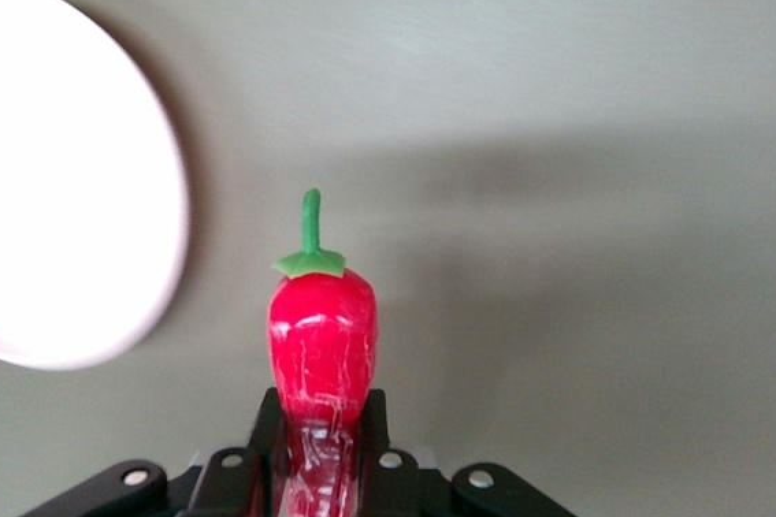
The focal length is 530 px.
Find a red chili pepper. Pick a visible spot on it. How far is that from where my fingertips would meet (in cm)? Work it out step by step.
Where the fingertips would meet: pixel (324, 419), depth ≈ 16.4 cm
Red chili pepper: pixel (323, 309), depth ≈ 13.1 cm
Ahead = object depth − fingertip depth = 13.1 − 16.4 = -3.3 cm
Right of the fingertips ≈ 0.2 cm
Down from the fingertips ≈ -4.0 cm
Total distance = √(ahead² + right² + down²) = √((-3.3)² + 0.2² + (-4.0)²) = 5.2 cm
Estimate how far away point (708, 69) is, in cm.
21.1
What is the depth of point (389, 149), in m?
0.25
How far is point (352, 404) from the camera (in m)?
0.13
